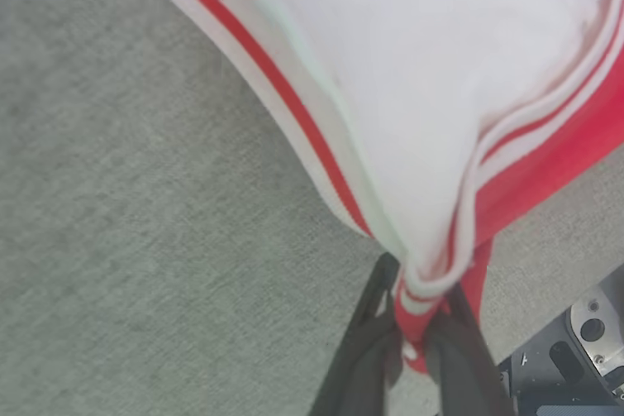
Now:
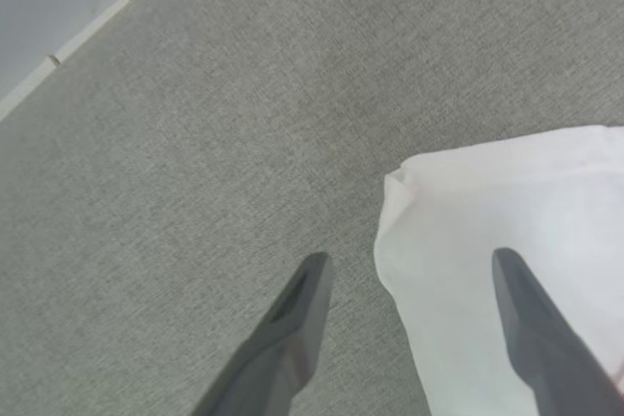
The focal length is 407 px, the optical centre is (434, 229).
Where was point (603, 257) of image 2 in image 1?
out of view
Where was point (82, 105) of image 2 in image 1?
out of view
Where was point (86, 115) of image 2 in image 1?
out of view
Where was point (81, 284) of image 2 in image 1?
out of view
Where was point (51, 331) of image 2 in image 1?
out of view
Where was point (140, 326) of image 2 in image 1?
out of view
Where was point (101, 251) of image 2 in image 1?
out of view
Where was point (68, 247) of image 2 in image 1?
out of view
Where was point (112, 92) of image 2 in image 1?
out of view
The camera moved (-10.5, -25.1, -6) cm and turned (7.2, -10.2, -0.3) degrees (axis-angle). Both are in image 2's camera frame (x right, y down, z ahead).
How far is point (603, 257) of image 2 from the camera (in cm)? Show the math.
Same point in image 1: out of view, so can't triangulate
Depth by eye ~ 15.9 cm
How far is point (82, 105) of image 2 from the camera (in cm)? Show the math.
Same point in image 1: out of view, so can't triangulate
Depth by eye ~ 17.3 cm
